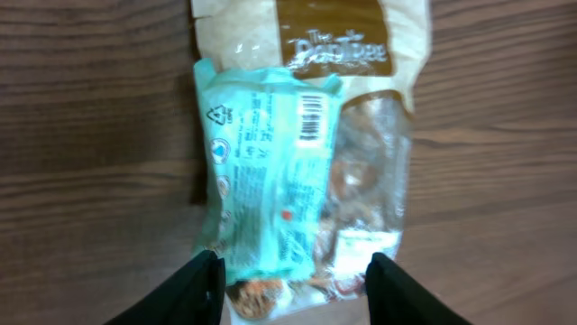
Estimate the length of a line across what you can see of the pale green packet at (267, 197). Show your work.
Physical span ≈ 12.1 cm
Edge pixels: (267, 69), (267, 277)
Span in pixels = 277 − 69 = 208 px
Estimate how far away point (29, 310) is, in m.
0.193
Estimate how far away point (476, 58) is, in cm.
22.2
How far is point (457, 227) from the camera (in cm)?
26.4
